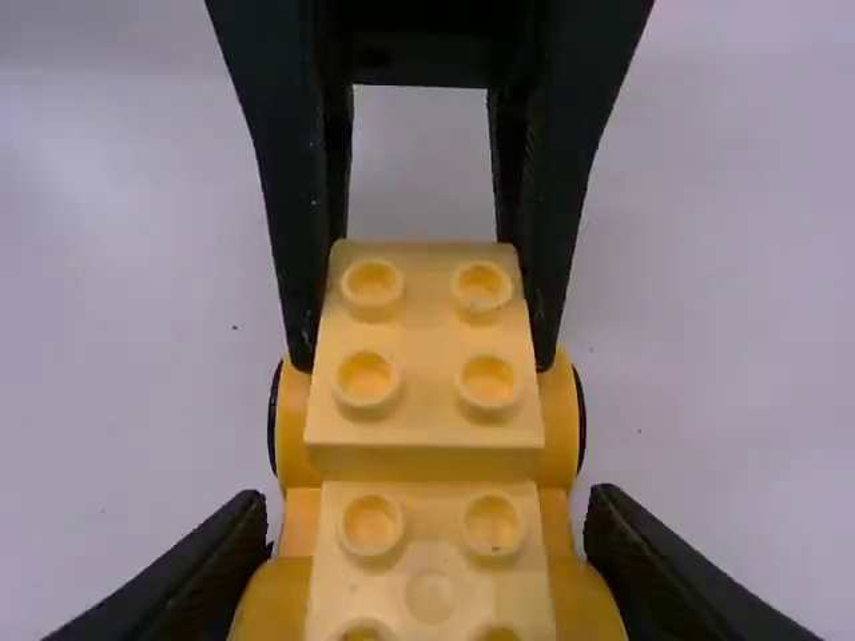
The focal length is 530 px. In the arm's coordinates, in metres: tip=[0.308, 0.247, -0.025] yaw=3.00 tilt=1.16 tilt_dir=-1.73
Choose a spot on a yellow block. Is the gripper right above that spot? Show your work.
Yellow block: at (425, 341)
Going straight down, the gripper lands at: (432, 518)
Offset right in the image ≈ -0.002 m
Offset up in the image ≈ 0.015 m
Image right, in the arm's axes = (cos(yaw), sin(yaw)) = (cos(3.00), sin(3.00)) = (-0.990, 0.141)
Image up, in the arm's axes = (-sin(yaw), cos(yaw)) = (-0.141, -0.990)
Move = offset right × image right + offset up × image up = -0.002 × (-0.990, 0.141) + 0.015 × (-0.141, -0.990) = (0.000, -0.015) m
Goal = tip + move = (0.308, 0.247) + (0.000, -0.015) = (0.308, 0.232) m
Length of the move = √(0.000² + (-0.015)²) = 0.015 m
Lined up (within 0.02 m)? 0.015 < 0.02, so yes
